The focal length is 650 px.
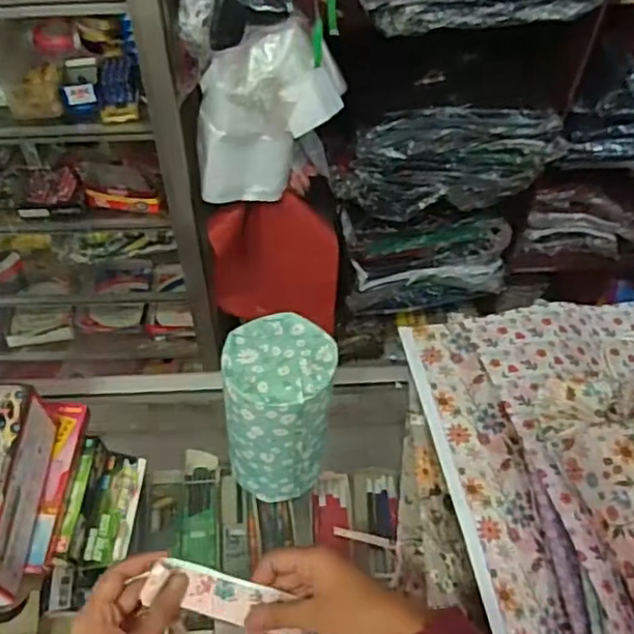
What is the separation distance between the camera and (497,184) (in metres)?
1.306

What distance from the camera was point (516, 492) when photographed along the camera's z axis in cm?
71.8

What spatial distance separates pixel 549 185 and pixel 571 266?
52.7 cm

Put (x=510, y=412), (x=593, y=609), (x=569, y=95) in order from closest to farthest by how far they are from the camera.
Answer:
(x=593, y=609), (x=510, y=412), (x=569, y=95)

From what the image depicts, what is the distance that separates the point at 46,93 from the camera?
109.3cm

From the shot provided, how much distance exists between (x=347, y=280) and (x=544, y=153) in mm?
481

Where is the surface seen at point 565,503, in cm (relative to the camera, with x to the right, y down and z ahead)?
(25.4, 19.7, 68.9)

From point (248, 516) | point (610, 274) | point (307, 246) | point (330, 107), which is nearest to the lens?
point (248, 516)

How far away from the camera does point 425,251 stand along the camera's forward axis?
1.469 meters

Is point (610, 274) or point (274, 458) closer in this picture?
point (274, 458)

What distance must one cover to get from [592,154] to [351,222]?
48.8cm

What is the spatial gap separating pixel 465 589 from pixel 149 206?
3.263 feet

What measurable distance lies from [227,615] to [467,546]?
29.8cm

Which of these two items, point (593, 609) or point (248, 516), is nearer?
point (593, 609)

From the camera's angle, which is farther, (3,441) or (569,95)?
(569,95)

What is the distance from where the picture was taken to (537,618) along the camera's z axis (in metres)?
0.637

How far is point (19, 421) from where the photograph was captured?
23.89 inches

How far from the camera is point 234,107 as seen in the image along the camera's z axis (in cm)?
111.1

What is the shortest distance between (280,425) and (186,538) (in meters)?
0.407

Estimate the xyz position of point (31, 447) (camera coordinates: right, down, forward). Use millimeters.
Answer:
(-287, 132, 622)

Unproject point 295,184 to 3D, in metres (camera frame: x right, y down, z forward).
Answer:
(-0.047, -0.254, 1.289)

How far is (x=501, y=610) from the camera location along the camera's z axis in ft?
2.034

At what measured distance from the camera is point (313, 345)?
617 millimetres
